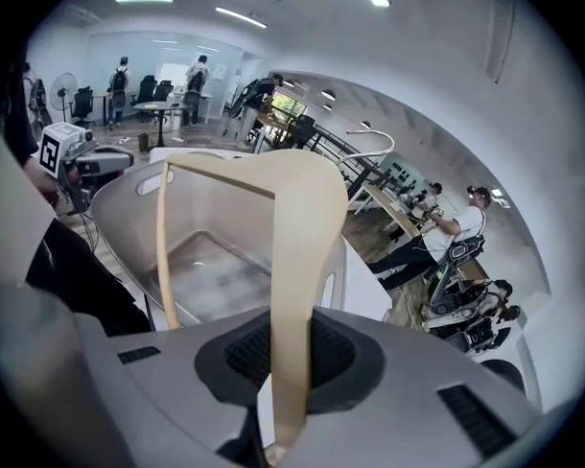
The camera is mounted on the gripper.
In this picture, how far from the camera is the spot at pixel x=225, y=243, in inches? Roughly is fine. 17 in
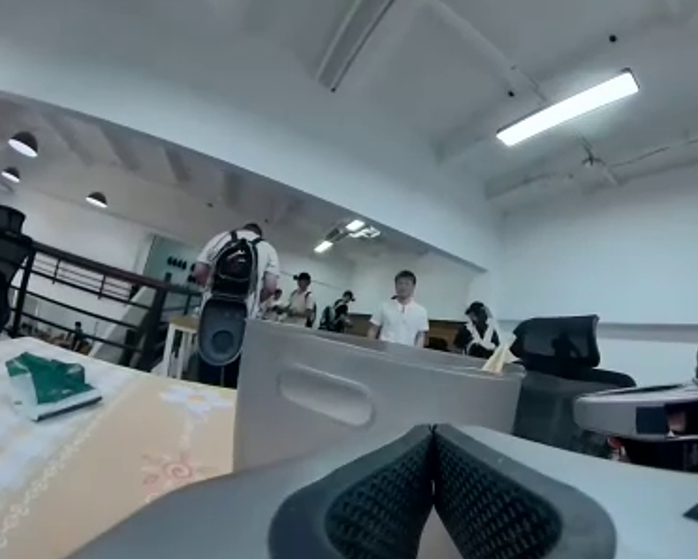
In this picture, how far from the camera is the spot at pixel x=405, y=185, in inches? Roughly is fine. 140 in
